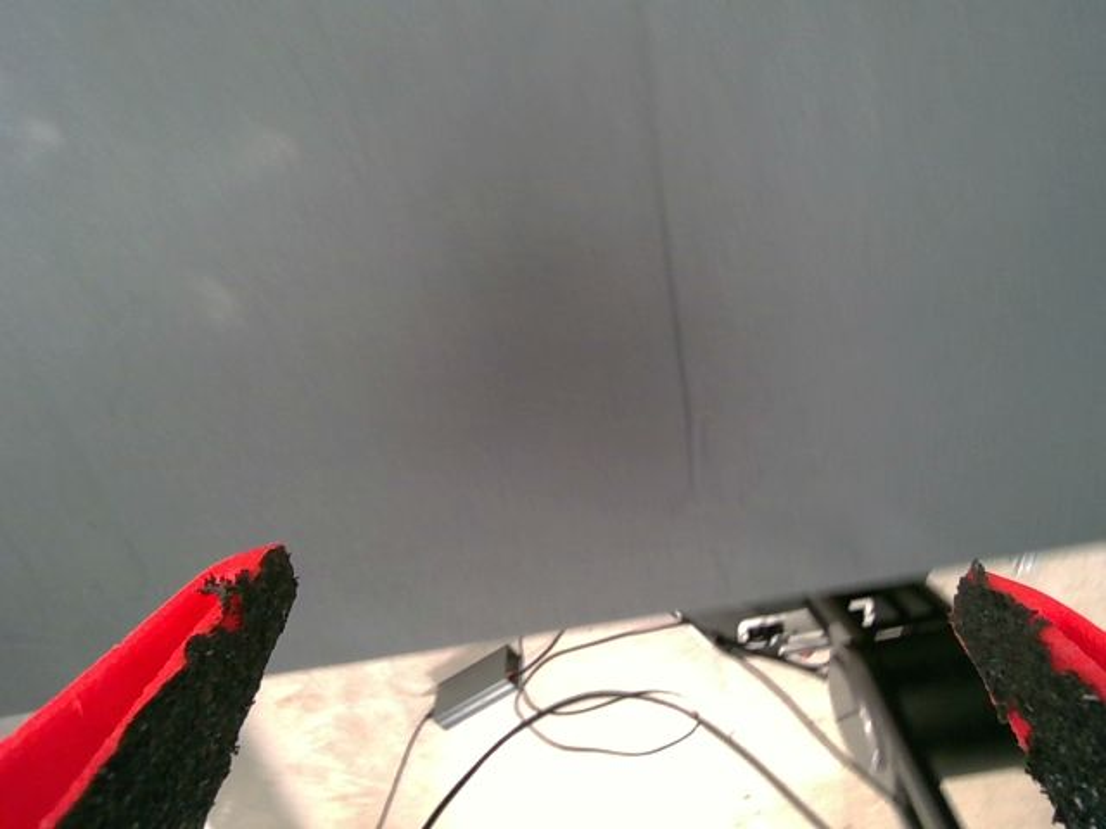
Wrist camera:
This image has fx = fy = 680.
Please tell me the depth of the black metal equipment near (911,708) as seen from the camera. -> about 0.562 m
